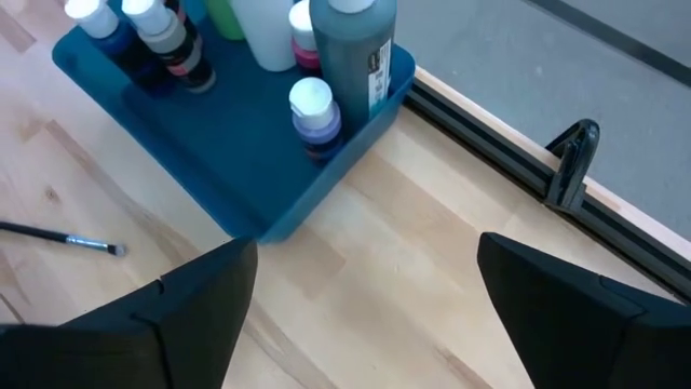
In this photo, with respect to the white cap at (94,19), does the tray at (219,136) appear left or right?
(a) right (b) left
(a) right
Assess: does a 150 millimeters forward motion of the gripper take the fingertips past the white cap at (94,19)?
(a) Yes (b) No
(b) No
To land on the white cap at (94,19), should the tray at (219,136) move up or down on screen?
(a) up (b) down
(a) up
